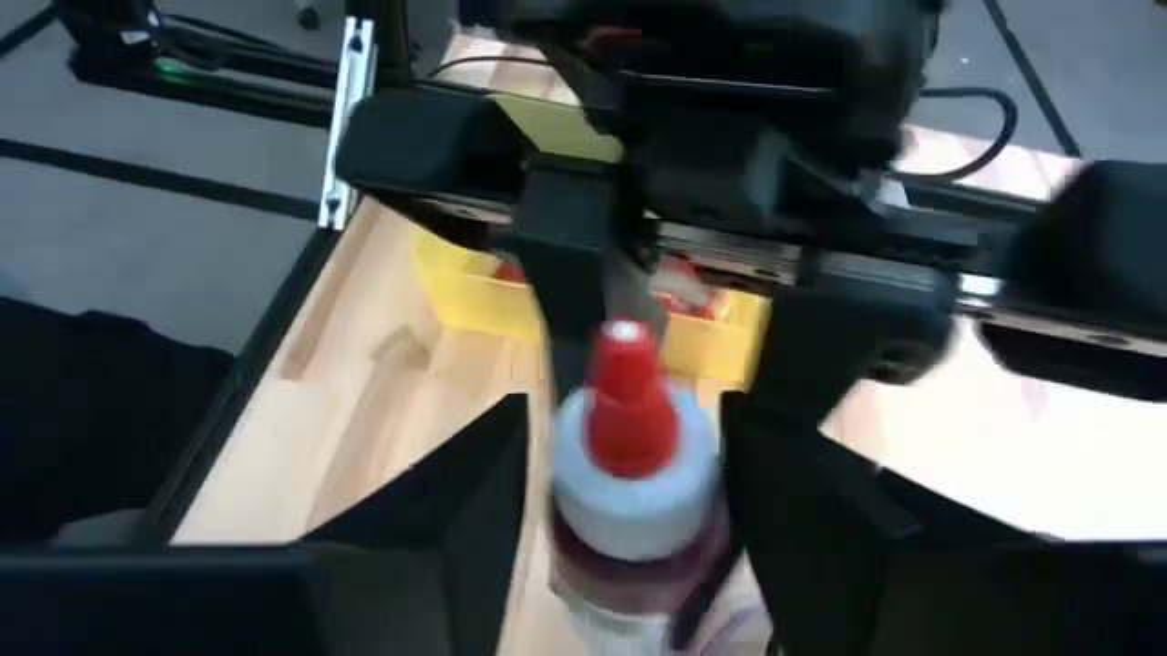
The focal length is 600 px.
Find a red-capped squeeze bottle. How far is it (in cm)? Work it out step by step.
Pixel: (639, 509)
Edges: (553, 486), (719, 486)
Size in pixels = 719 - 553 = 166 px
True size ≈ 2.6 cm
Depth = focal length × true size / size in pixels = 600 × 2.6 / 166 = 9.4 cm
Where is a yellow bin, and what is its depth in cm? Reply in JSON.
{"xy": [484, 303], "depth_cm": 37.4}
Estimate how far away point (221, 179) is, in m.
1.476
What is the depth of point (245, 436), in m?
0.344
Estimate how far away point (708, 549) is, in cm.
9.9
